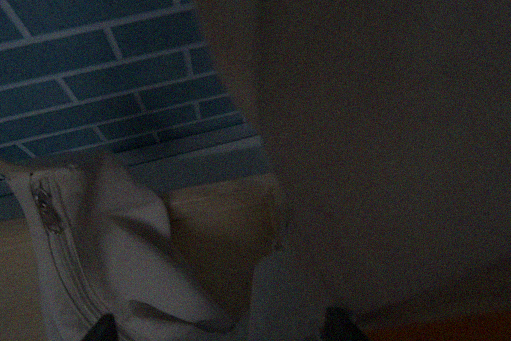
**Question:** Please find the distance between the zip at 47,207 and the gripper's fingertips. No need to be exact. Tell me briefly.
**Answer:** 13 cm from the fingertips.

